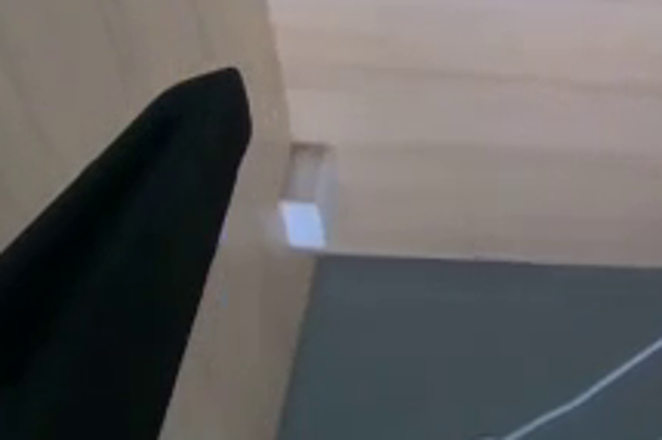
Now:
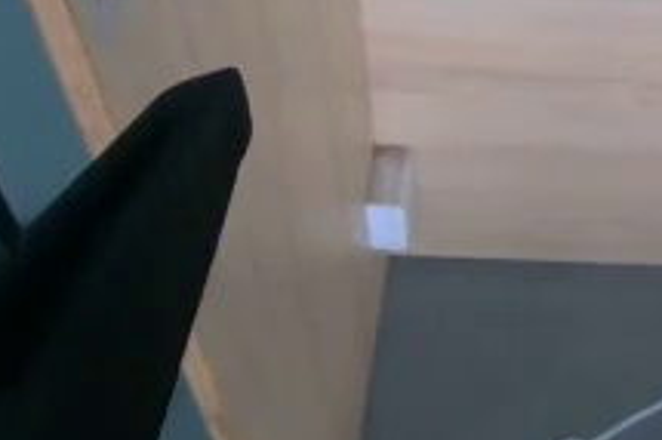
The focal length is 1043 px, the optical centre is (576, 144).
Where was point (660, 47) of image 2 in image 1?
[569, 46]
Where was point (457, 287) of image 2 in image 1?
[382, 286]
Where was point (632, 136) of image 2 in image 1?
[549, 136]
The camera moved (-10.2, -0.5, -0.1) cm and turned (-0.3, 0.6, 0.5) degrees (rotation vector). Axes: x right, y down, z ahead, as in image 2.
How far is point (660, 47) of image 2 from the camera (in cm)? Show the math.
Same point in image 1: (569, 46)
Lens distortion: small
With the camera's turn undone = (569, 46) rotated by (0.3, -0.6, -0.5) degrees = (557, 41)
Disparity in x = 557 − 660 = -103 px
Pixels from centre = 557 − 576 = -19 px
Depth = (focal length × move right − pixels from centre × move ahead) ÷ disparity = (1043 × (-10.2) − (-19) × (-0.1)) ÷ (-103) = (-10638.6 − 1.9) ÷ (-103) = -10640.5 ÷ (-103) = 103.3 cm
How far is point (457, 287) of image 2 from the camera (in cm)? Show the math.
Same point in image 1: (382, 286)
Lens distortion: small
With the camera's turn undone = (382, 286) rotated by (0.3, -0.6, -0.5) degrees = (372, 282)
Disparity in x = 372 − 457 = -85 px
Pixels from centre = 372 − 576 = -204 px
Depth = (focal length × move right − pixels from centre × move ahead) ÷ disparity = (1043 × (-10.2) − (-204) × (-0.1)) ÷ (-85) = (-10638.6 − 20.4) ÷ (-85) = -10659 ÷ (-85) = 125.4 cm
